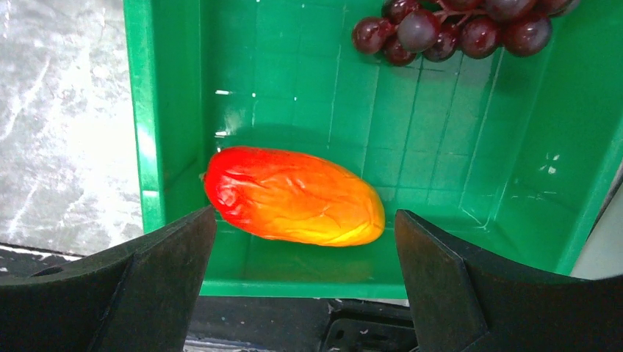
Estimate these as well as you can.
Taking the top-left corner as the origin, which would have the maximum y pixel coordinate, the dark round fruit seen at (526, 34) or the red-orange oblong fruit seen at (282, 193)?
the red-orange oblong fruit
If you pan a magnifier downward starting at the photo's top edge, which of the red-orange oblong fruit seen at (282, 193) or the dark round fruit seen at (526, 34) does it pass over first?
the dark round fruit
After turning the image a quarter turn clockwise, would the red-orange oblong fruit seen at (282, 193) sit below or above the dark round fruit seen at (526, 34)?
above
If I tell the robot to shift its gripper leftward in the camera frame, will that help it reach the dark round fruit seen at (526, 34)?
no
